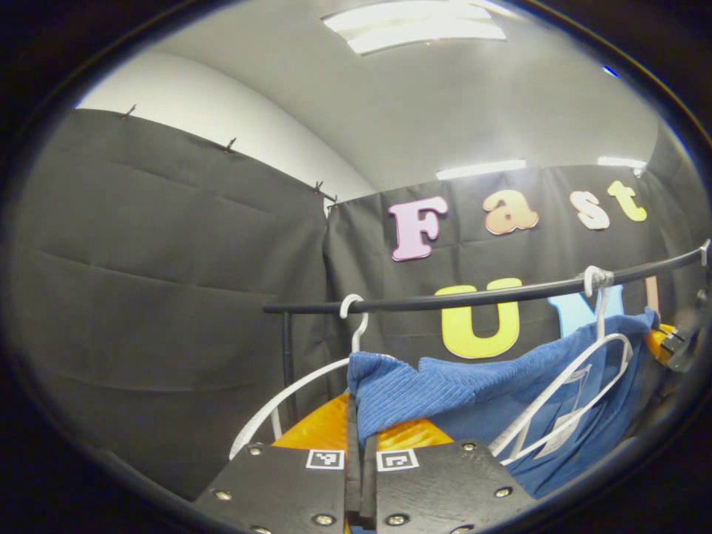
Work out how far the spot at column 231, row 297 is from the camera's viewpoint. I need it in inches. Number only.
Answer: 30.8
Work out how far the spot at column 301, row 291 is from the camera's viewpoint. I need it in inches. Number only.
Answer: 41.2
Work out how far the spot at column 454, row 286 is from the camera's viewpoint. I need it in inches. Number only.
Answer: 34.4
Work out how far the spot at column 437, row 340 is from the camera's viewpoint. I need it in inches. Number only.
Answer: 31.9
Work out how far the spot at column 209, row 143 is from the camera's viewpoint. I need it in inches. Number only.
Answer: 32.8
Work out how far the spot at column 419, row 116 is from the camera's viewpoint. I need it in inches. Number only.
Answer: 71.8
